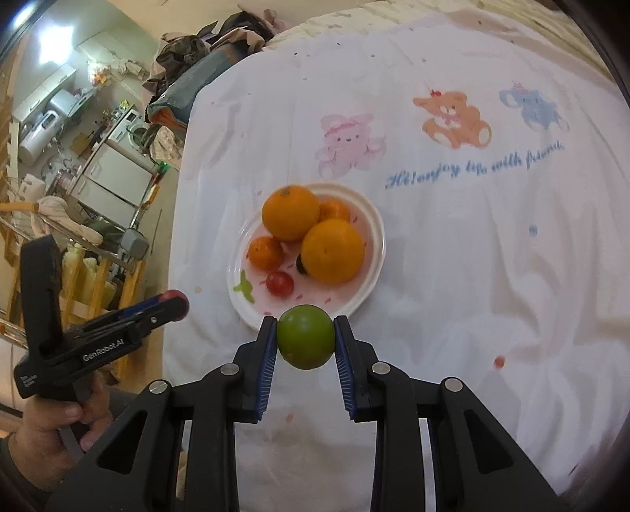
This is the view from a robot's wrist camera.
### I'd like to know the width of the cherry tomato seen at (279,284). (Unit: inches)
About 1.4 inches across.

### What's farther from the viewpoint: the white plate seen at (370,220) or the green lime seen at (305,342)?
That would be the white plate.

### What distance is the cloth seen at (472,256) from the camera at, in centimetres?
It's about 19.4 centimetres away.

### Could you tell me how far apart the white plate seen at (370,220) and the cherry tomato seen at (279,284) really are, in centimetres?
About 12.2 centimetres apart.

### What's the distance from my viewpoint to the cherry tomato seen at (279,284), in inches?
10.6 inches.

